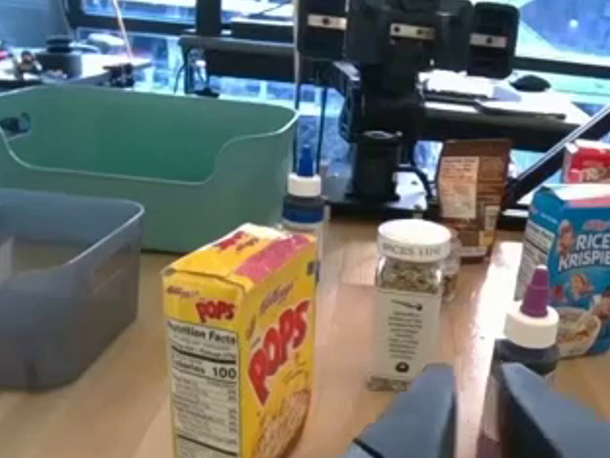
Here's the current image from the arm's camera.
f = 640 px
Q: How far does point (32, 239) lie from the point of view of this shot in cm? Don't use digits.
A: Fifty-two centimetres
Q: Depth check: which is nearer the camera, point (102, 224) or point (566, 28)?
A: Point (102, 224)
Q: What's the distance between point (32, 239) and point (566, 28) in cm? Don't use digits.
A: Three hundred thirty centimetres
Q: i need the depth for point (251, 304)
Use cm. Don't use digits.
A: Twenty-eight centimetres
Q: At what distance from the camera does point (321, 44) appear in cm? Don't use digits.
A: Fifty-seven centimetres
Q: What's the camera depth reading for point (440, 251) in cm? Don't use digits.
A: Thirty-eight centimetres
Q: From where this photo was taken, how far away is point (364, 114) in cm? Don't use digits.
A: Seventy-one centimetres
